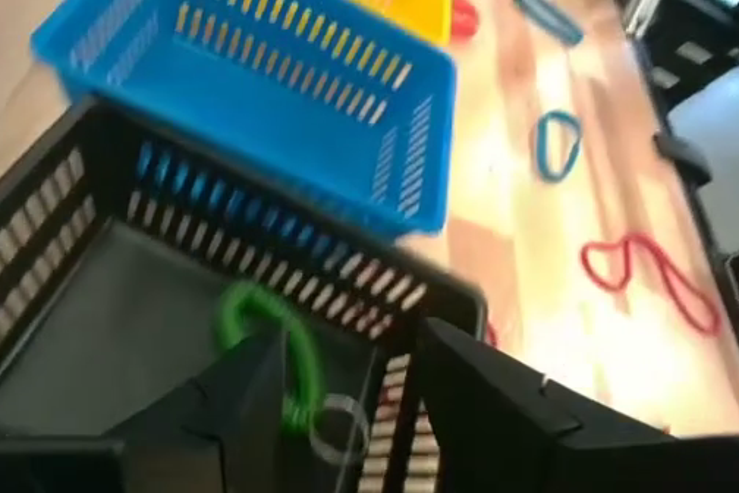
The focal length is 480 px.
Question: How far is the black basket at 68,283 laterally from where the fingertips are?
Answer: left 100mm

Question: How far is the blue basket at 276,71 laterally from where the fingertips are?
Answer: left 31mm

Question: After a 100mm push forward along its pointing axis, is the end effector still shy of the blue basket at 276,71? True or false?
Answer: true

Question: How far is the black basket at 68,283 in front of your fingers, counting only the gripper's forward direction?
Answer: ~62mm

